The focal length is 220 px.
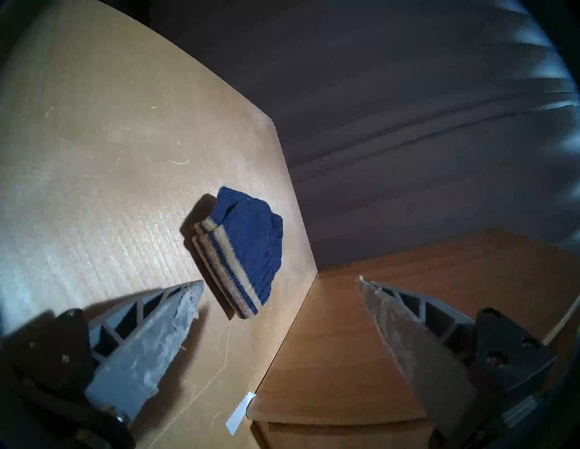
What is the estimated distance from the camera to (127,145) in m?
0.133

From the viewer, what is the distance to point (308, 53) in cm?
84.3

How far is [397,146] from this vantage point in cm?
84.0

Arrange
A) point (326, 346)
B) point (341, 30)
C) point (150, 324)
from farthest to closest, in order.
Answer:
1. point (341, 30)
2. point (326, 346)
3. point (150, 324)

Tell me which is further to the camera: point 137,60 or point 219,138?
point 219,138

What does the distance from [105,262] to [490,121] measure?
1.231 meters

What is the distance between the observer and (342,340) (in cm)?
22.6

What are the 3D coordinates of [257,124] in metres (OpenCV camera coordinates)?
(-0.053, -0.180, 0.393)

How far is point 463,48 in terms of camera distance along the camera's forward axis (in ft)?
2.335

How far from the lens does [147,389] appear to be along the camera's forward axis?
6.4 cm

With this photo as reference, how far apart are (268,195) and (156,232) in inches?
8.83

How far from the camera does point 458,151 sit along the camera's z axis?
2.615 ft

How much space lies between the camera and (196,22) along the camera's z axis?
907 millimetres

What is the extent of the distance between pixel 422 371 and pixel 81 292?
0.475 ft

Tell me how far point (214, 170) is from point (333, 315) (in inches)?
9.20

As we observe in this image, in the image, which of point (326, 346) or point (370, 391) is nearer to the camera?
point (370, 391)

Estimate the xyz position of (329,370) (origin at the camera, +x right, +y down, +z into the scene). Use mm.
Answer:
(39, 132, 185)

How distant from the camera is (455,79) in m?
0.749

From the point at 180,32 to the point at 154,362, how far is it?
1.427m

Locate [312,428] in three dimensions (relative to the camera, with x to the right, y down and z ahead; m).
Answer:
(0.019, 0.158, 0.145)

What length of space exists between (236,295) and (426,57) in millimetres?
1122

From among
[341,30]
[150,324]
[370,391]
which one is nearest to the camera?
[150,324]

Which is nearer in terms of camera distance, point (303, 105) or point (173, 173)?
point (173, 173)
